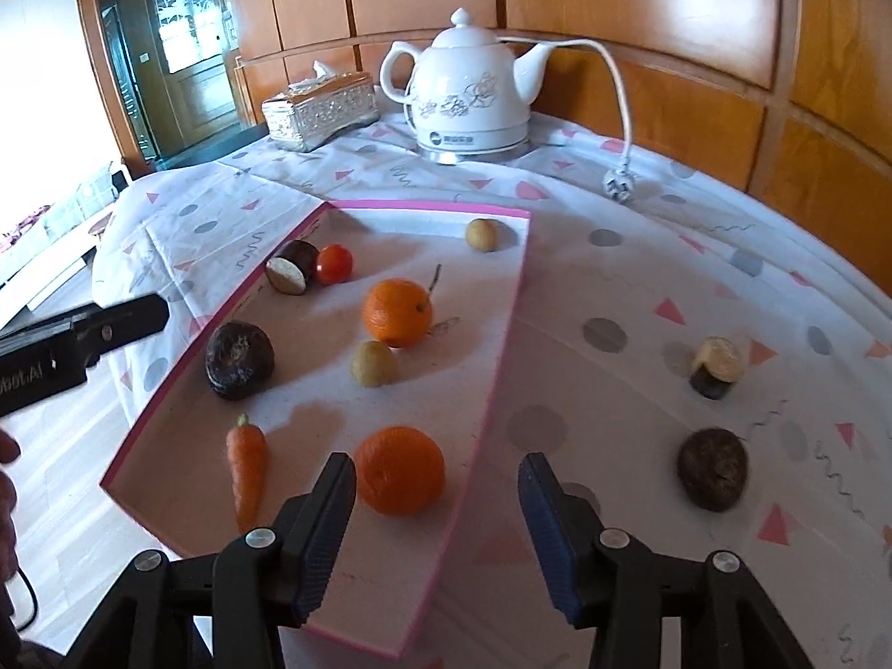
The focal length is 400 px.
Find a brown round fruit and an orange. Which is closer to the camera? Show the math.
Brown round fruit: at (374, 366), depth ~ 20.4 cm
Orange: at (399, 465), depth ~ 15.3 cm
Compare the depths: 15.3 < 20.4
Closer: orange
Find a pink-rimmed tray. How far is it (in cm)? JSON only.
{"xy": [169, 471], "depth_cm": 19.0}
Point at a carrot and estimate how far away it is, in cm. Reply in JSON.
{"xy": [245, 442], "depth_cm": 18.0}
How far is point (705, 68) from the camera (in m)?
0.272
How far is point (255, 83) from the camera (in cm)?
101.7
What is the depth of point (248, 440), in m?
0.181
